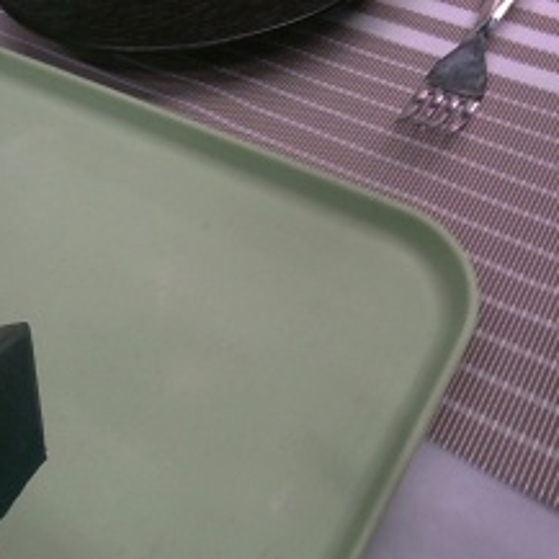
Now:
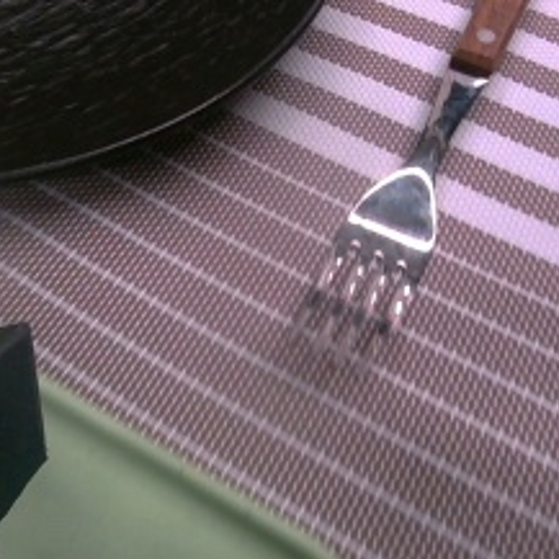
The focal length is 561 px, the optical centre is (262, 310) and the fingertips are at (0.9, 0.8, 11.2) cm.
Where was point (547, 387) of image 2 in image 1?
out of view
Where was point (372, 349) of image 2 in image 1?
[446, 145]
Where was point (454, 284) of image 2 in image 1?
[500, 111]
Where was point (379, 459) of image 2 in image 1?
[453, 200]
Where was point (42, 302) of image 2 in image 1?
[236, 129]
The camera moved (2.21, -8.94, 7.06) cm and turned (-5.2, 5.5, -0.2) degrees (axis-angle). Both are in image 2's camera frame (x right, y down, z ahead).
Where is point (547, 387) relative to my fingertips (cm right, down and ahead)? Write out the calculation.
Same point in image 1: out of view, so can't triangulate
Depth ≈ 13.2 cm
Right of the camera = (x − centre x) × depth / focal length = (547 − 262) × 13.2 / 561 = 6.7 cm
Down from the camera = (y − centre y) × depth / focal length = (387 − 310) × 13.2 / 561 = 1.8 cm
Offset = (right, down, depth) − fingertips = (6.7, 1.8, 13.2) − (0.9, 0.8, 11.2) = (5.8, 1.0, 2.0) cm
Between the fingers? no
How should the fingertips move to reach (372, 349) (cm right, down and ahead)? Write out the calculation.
Same point in image 1: (446, 145)
Lens distortion: small
With the camera's turn undone = (446, 145) rotated by (5.2, -5.5, 0.2) degrees = (393, 94)
Parallax in y = 94 − 349 = -255 px
Pixels from centre = 94 − 310 = -216 px
Depth = (focal length × move down − pixels from centre × move ahead) / parallax = (561 × (-8.94) − (-216) × 7.06) / (-255) = (-5015.34 − (-1524.96)) / (-255) = -3490.38 / (-255) = 13.7 cm
Right of the camera = (x − centre x) × depth / focal length = (372 − 262) × 13.7 / 561 = 2.7 cm
Down from the camera = (y − centre y) × depth / focal length = (349 − 310) × 13.7 / 561 = 1.0 cm
Offset = (right, down, depth) − fingertips = (2.7, 1.0, 13.7) − (0.9, 0.8, 11.2) = (1.8, 0.2, 2.5) cm
Between the fingers? no
